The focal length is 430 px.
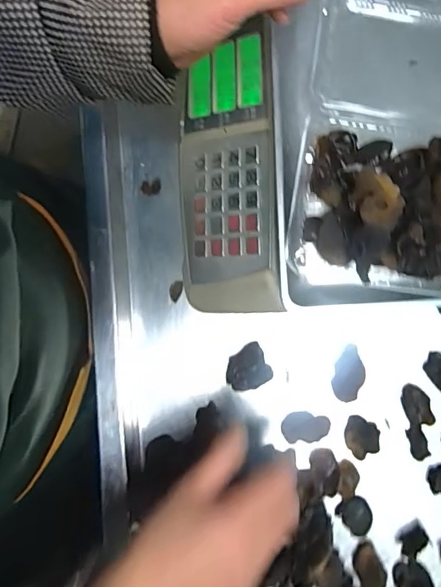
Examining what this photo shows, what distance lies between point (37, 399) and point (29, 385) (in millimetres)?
17

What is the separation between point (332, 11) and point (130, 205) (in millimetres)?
285

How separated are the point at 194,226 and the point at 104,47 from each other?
0.681ft

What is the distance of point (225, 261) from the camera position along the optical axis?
0.413 m

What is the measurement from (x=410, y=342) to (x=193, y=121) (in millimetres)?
322

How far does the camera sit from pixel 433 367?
445 mm

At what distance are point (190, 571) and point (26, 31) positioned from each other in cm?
34.7

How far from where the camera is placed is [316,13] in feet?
1.017

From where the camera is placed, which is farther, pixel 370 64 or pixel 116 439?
pixel 116 439

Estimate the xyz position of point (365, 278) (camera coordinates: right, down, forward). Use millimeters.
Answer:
(109, -14, 309)

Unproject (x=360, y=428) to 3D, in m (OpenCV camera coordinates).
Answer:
(0.149, 0.129, 0.461)

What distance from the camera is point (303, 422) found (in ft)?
1.545

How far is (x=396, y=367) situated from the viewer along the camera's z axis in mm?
451

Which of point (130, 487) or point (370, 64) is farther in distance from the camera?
point (130, 487)

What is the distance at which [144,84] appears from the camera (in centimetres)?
27.1

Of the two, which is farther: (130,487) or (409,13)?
(130,487)

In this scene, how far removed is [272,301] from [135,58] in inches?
9.23

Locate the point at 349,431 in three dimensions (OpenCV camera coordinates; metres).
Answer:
(0.138, 0.129, 0.459)

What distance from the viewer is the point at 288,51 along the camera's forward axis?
32.8cm

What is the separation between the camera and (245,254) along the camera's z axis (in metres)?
0.401

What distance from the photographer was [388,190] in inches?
11.42
